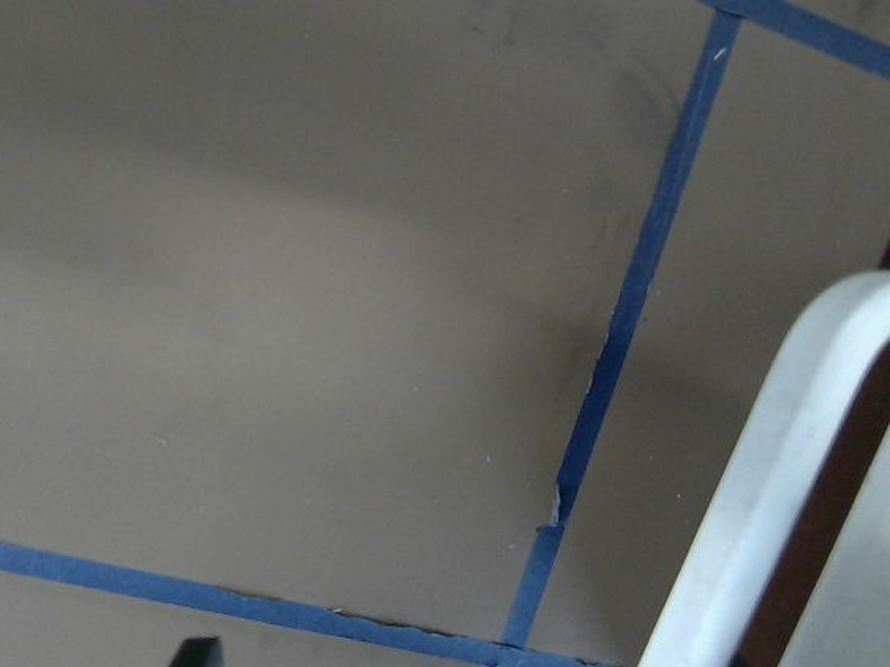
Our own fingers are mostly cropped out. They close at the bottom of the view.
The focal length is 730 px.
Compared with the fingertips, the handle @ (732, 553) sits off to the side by 44 millimeters to the right.
